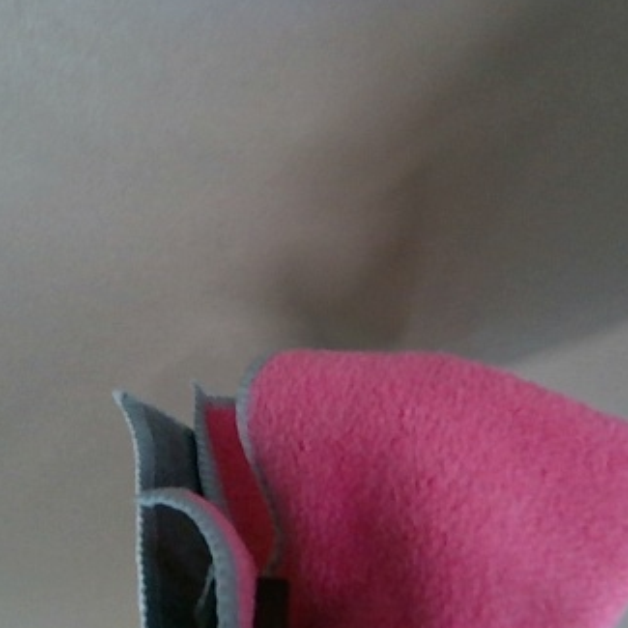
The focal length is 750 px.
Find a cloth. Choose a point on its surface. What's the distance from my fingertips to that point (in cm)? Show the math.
Where the fingertips would meet: at (253, 623), depth ≈ 16.4 cm
Cloth: at (451, 524), depth ≈ 14.7 cm
Forward = object depth - fingertip depth = 14.7 - 16.4 = -1.7 cm
Right of the fingertips ≈ 4.0 cm
Down from the fingertips ≈ -2.6 cm
Total distance = sqrt(forward^2 + right^2 + down^2) = sqrt((-1.7)^2 + 4.0^2 + (-2.6)^2) = 5.1 cm
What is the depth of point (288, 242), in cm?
25.2
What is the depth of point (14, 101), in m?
0.226
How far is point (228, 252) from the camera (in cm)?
25.4
